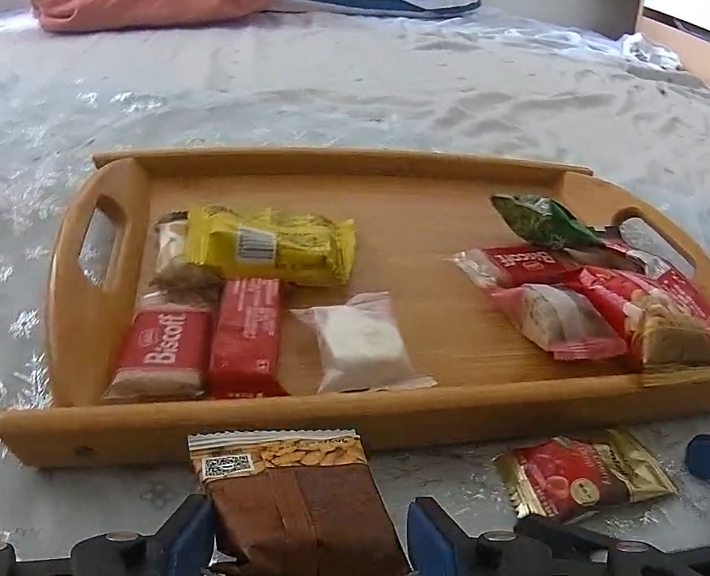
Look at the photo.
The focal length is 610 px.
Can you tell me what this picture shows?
It shows a wooden tray holding assorted wrapped snacks, with two more packets in front of it near a gripper's jaws.
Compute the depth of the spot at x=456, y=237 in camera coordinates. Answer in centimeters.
36.1 centimeters.
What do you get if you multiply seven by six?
Forty-two
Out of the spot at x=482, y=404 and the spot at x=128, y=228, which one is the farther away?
The spot at x=128, y=228.
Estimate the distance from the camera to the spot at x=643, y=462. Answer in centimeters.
22.3 centimeters.
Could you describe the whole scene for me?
A wooden tray with cut-out handles holds two groups of small wrapped snacks, in red, yellow, green and clear packaging. In front of it, a brown packet sits between the dark and blue jaws of a gripper, and a red and gold packet lies to the right. Everything rests on a light patterned cloth, with some fabric in the background.
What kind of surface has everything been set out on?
A pale, shiny patterned cloth
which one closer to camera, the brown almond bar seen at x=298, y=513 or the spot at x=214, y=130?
The brown almond bar seen at x=298, y=513.
